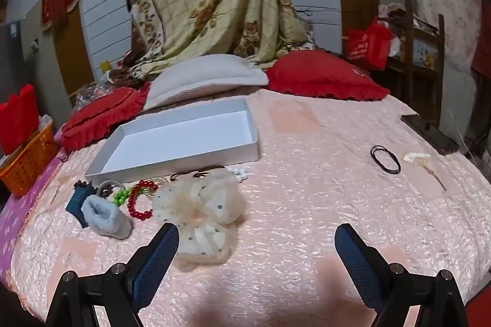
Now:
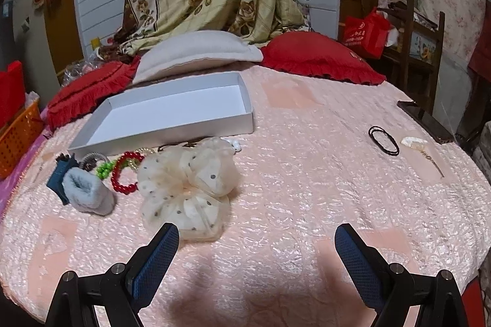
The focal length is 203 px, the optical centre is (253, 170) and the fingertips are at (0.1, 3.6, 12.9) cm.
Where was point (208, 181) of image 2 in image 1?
[216, 211]
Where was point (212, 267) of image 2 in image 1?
[220, 286]
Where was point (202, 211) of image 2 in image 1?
[210, 237]
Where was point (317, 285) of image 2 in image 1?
[314, 302]
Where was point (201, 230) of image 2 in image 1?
[210, 254]
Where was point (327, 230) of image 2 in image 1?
[326, 252]
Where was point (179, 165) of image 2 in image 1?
[190, 195]
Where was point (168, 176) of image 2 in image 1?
[180, 206]
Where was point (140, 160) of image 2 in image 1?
[154, 189]
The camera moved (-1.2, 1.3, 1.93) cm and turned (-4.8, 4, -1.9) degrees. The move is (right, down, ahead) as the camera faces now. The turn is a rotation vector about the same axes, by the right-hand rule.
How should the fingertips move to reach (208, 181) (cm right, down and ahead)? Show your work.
Match in image 1: (216, 211)
Lens distortion: small
Corrected for the turn = (216, 211) rotated by (4.8, -4, 1.9) degrees = (201, 193)
Shift in y = 193 - 181 = 12 px
Pixels from centre = 193 - 170 = 23 px
Depth = (focal length * move down - pixels from centre * move ahead) / shift = (203 * 1.3 - 23 * 1.93) / 12 = (263.9 - 44.39) / 12 = 219.51 / 12 = 18.3 cm
Right of the camera: about -4.2 cm
Down from the camera: about 1.1 cm
From the fingertips = (right, down, depth) - fingertips = (-4.2, 1.1, 18.3) - (0.1, 3.6, 12.9) = (-4.3, -2.5, 5.4) cm
Between the fingers? no
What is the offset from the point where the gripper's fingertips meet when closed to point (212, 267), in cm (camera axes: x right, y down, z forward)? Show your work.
Match in image 1: (220, 286)
Lens distortion: too large to triangulate
Depth: about 15.6 cm
Right of the camera: about -3.5 cm
Down from the camera: about 8.3 cm
From the fingertips = (right, down, depth) - fingertips = (-3.5, 8.3, 15.6) - (0.1, 3.6, 12.9) = (-3.6, 4.7, 2.7) cm
Between the fingers? no
